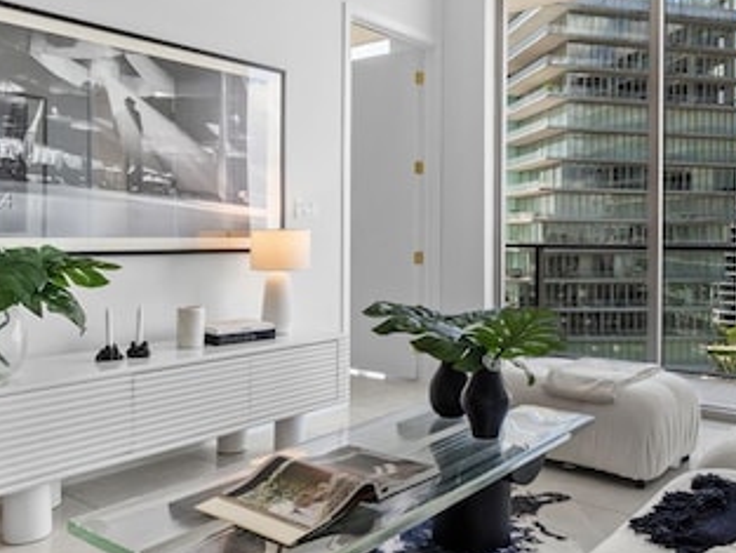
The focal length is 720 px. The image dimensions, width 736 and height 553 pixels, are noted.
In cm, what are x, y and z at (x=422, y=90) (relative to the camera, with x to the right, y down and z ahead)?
(40, -132, 496)

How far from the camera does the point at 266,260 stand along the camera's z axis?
11.6 feet

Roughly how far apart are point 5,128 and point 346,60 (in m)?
1.93

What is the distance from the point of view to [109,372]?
2.77m

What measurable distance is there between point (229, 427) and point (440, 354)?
1322 millimetres

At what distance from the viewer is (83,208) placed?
3.12 meters

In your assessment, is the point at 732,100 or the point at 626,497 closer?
the point at 626,497

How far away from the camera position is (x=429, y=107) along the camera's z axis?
4.93m

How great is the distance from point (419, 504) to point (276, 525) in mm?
335

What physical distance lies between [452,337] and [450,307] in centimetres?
278

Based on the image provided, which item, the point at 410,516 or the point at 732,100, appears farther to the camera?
the point at 732,100

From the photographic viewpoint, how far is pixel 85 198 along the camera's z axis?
312 cm

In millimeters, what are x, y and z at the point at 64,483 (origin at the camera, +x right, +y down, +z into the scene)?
(-1183, 807, 3168)

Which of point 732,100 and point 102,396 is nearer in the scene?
point 102,396

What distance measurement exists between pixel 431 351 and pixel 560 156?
279 cm

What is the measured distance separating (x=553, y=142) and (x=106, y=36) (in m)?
2.76

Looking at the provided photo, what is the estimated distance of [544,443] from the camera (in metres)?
2.22

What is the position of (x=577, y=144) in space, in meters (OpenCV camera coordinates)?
(1.37, -0.86, 4.46)

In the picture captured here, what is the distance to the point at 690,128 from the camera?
396 centimetres

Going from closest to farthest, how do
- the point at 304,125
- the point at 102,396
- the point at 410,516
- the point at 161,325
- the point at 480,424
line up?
the point at 410,516 < the point at 480,424 < the point at 102,396 < the point at 161,325 < the point at 304,125

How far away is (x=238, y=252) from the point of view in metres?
3.69

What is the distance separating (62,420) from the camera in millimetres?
2638

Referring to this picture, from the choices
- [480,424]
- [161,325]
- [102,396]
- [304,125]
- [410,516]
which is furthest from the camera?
[304,125]
